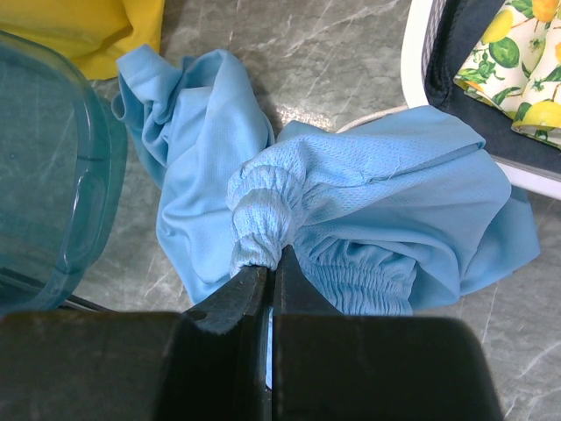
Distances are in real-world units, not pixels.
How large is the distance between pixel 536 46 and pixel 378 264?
201 millimetres

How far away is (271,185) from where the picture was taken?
0.451 ft

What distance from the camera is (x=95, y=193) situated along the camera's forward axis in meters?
0.288

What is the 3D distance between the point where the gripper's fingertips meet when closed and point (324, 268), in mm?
41

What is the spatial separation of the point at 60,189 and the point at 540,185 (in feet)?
1.471

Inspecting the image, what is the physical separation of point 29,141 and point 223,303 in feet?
1.415

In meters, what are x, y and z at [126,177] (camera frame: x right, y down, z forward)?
(-0.171, -0.033, 0.366)

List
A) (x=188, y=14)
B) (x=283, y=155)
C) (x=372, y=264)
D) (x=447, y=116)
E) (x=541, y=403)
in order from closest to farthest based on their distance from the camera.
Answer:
(x=283, y=155) < (x=447, y=116) < (x=372, y=264) < (x=541, y=403) < (x=188, y=14)

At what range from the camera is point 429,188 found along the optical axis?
0.162 m

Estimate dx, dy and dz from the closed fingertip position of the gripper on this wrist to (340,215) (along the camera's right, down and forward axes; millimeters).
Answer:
(30, -15, 8)

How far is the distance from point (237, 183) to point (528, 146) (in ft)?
0.772

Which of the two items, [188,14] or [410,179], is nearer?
[410,179]

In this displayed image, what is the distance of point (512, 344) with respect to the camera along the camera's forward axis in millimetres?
289

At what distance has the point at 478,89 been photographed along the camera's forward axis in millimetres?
247

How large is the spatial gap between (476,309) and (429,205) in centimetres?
17.6

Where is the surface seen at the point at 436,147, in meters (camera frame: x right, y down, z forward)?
(0.065, -0.026, 0.150)

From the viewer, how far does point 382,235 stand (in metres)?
0.176

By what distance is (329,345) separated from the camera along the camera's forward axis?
0.032 metres

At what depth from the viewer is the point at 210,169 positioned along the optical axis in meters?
0.275

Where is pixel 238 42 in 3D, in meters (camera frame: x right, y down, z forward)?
(-0.046, -0.156, 0.323)

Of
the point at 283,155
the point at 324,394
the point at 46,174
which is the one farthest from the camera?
the point at 46,174

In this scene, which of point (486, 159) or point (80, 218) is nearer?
point (486, 159)

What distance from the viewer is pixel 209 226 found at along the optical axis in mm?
282

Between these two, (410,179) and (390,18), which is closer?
(410,179)

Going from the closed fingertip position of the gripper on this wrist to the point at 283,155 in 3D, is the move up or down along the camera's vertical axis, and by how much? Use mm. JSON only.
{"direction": "up", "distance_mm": 40}

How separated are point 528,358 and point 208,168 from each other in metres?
0.309

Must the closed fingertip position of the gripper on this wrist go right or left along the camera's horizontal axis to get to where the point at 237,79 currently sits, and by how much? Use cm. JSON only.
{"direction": "left", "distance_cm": 3.6}
